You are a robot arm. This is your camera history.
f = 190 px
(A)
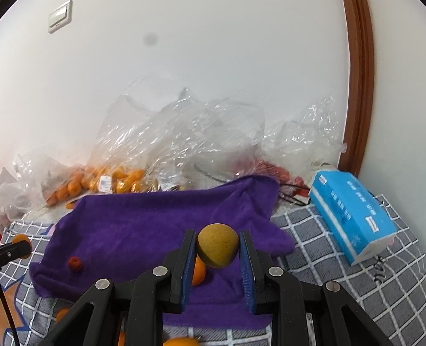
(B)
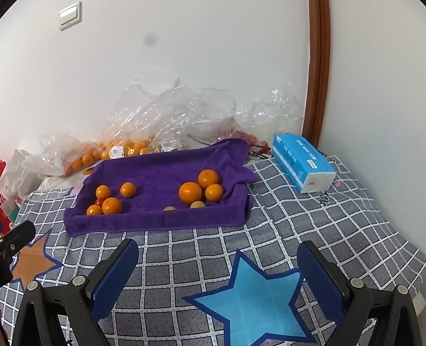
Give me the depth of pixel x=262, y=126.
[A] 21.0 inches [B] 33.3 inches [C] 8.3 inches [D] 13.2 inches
A
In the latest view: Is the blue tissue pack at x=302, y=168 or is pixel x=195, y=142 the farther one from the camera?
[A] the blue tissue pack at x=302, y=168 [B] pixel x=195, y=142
B
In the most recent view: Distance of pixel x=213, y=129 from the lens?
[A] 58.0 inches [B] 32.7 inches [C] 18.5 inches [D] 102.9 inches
C
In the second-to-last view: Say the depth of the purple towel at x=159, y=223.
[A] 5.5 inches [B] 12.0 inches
B
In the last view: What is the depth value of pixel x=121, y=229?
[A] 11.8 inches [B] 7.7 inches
A
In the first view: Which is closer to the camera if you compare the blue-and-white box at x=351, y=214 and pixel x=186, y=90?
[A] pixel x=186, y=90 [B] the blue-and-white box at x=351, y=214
B
